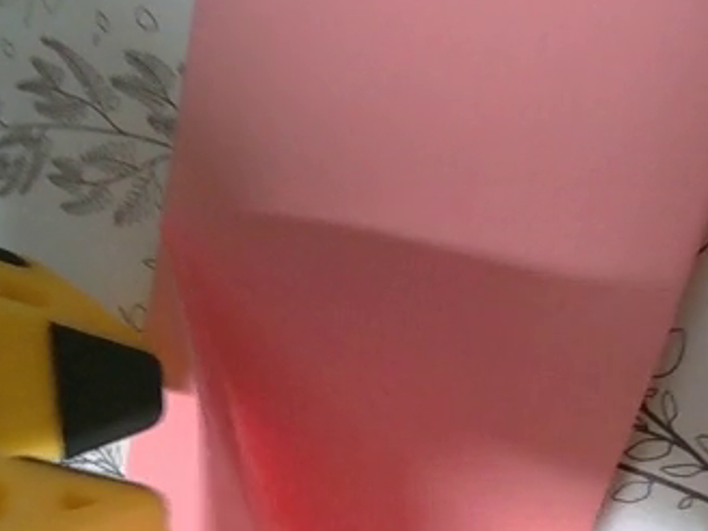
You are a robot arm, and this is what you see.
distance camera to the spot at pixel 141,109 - 0.168m
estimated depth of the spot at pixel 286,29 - 0.145m
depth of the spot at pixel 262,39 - 0.148m
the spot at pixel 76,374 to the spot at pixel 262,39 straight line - 0.068m
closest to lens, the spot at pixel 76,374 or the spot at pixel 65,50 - the spot at pixel 76,374
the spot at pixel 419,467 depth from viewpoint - 0.133m
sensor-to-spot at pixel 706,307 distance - 0.106m
